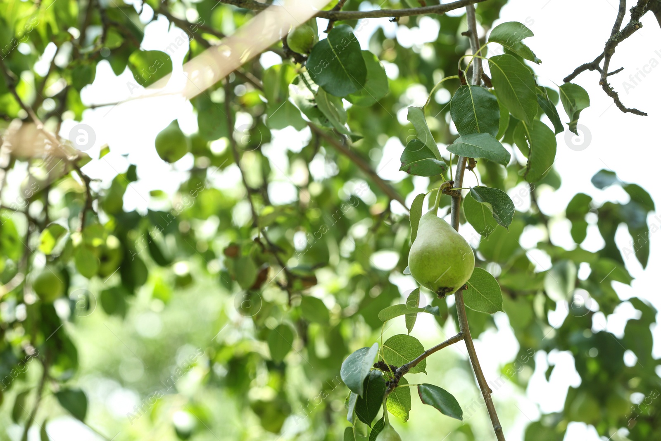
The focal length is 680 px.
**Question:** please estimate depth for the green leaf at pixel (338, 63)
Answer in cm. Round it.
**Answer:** 74 cm.

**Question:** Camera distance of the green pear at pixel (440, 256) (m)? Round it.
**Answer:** 0.61 m.

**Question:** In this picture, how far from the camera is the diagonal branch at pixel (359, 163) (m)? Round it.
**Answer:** 1.10 m.

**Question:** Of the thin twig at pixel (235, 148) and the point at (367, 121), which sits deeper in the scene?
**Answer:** The point at (367, 121).

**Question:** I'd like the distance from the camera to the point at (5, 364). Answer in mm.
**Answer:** 1207 mm.

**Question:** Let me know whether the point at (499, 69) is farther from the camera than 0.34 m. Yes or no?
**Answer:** Yes.

